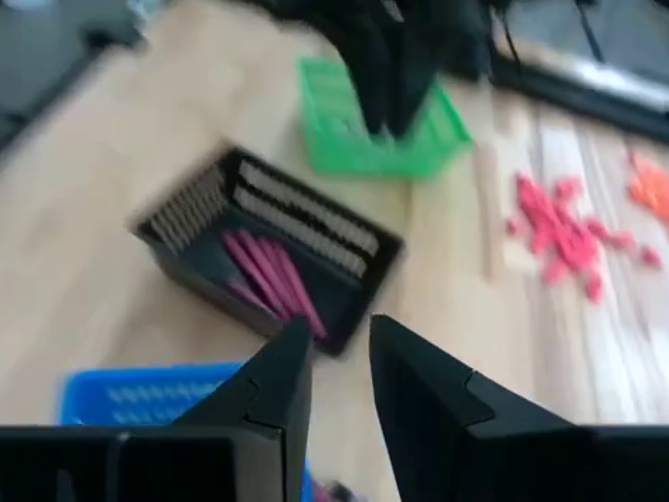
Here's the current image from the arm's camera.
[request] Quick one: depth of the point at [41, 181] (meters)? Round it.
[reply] 0.33
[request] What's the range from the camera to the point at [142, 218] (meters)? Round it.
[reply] 0.28
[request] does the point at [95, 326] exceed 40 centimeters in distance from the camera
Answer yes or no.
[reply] No.
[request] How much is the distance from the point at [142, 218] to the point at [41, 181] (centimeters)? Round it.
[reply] 12
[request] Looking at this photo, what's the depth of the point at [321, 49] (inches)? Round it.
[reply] 23
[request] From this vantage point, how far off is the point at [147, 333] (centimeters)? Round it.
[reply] 29
